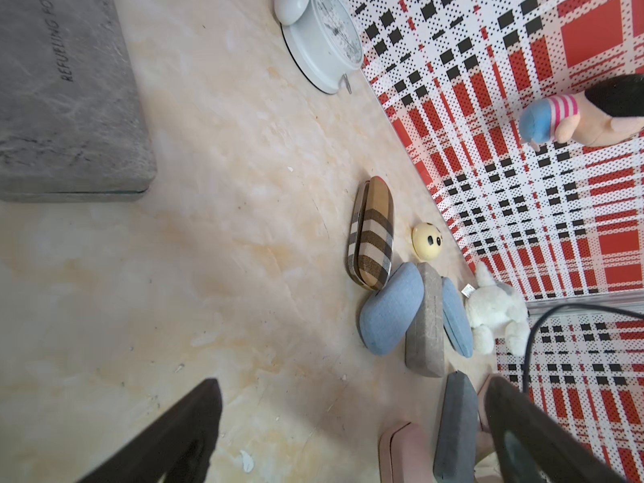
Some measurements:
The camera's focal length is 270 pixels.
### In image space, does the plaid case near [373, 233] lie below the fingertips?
no

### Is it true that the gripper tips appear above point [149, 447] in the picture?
yes

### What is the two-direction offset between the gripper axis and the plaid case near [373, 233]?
right by 2.7 cm, down by 5.8 cm

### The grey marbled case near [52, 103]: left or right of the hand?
left

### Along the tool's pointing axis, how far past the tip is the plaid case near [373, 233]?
23.9 cm

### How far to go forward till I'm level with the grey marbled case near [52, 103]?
8.5 cm

